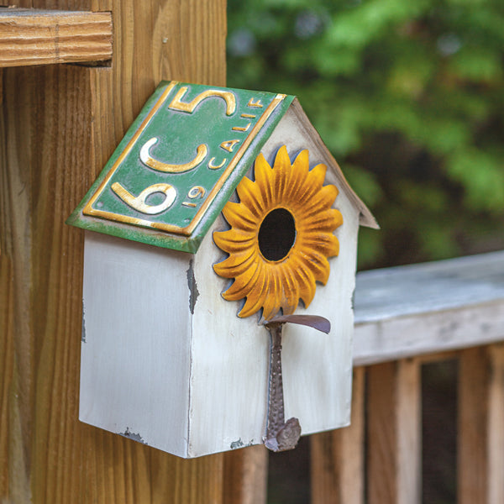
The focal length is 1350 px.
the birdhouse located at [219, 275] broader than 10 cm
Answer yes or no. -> Yes
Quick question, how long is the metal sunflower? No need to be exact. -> 12 cm, roughly.
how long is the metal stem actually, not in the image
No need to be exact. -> Somewhere around 9 cm.
